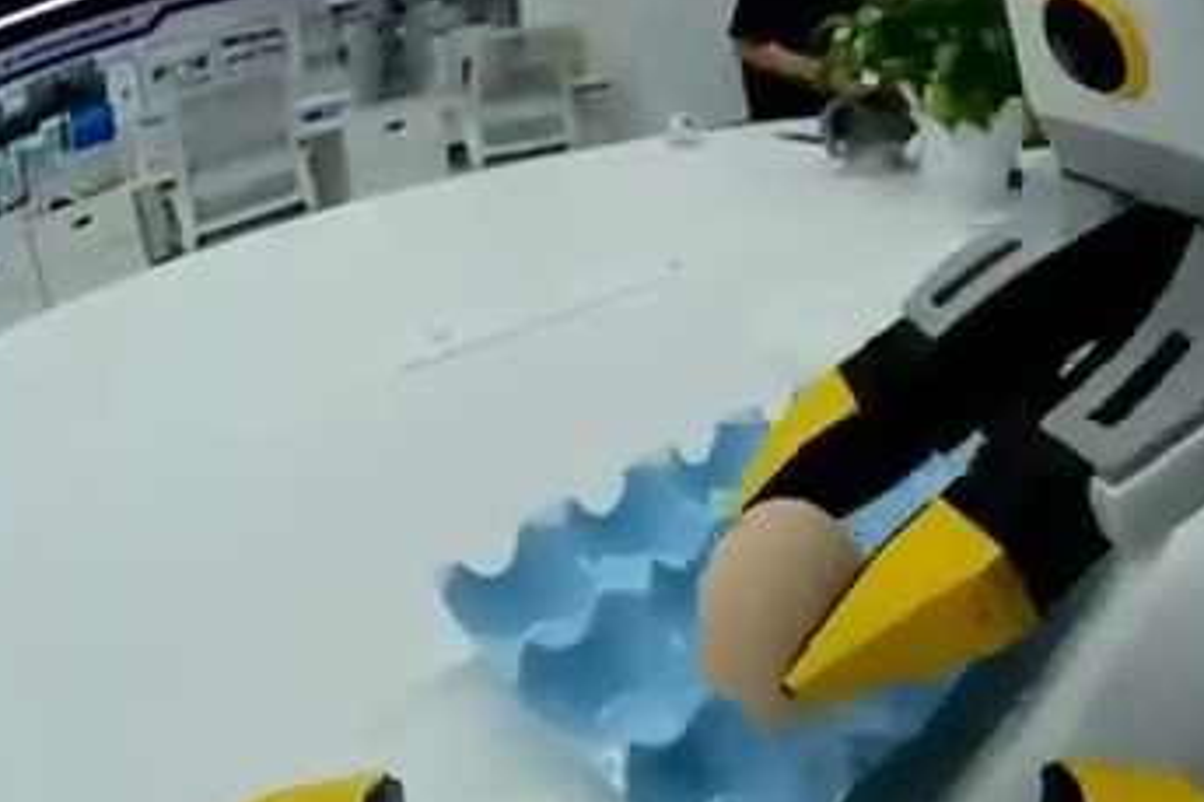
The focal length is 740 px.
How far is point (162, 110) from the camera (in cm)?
173.6
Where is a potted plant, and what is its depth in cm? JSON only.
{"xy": [932, 36], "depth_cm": 76.2}
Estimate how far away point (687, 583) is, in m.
0.236
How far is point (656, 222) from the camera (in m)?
0.731
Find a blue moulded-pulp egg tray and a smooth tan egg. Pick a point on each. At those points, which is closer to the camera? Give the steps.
Blue moulded-pulp egg tray: pixel (582, 621), depth ≈ 22.0 cm
Smooth tan egg: pixel (782, 562), depth ≈ 15.5 cm
Depths: 15.5 < 22.0
Answer: smooth tan egg
